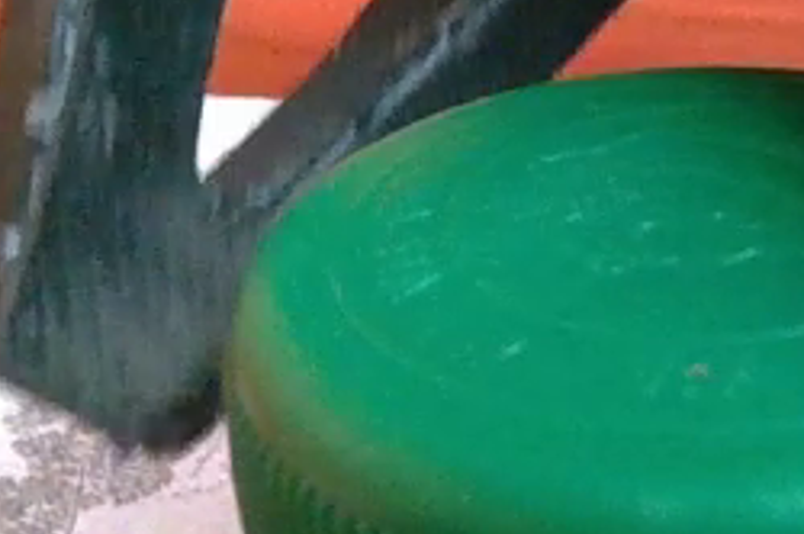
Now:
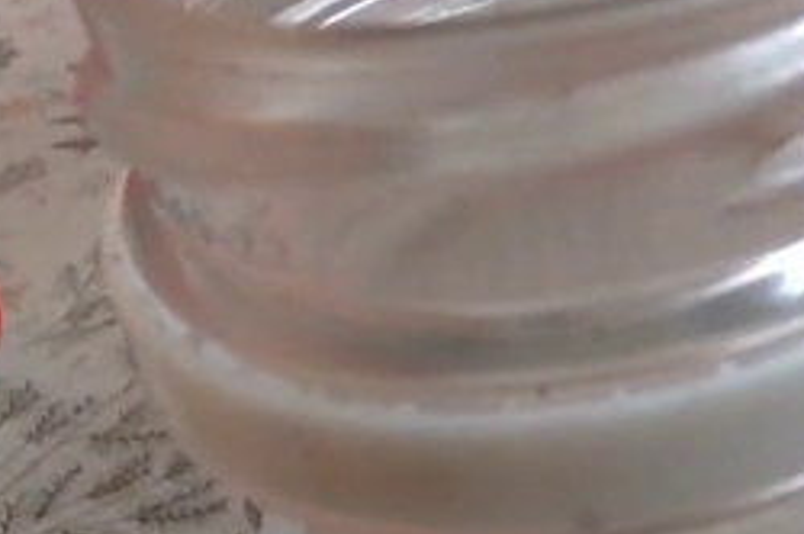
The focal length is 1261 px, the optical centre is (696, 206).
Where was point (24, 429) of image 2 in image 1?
out of view
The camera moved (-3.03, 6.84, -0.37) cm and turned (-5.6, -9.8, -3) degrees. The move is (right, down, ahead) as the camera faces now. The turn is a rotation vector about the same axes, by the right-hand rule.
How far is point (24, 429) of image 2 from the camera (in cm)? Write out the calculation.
Match in image 1: out of view, so can't triangulate
Estimated depth ≈ 31.1 cm
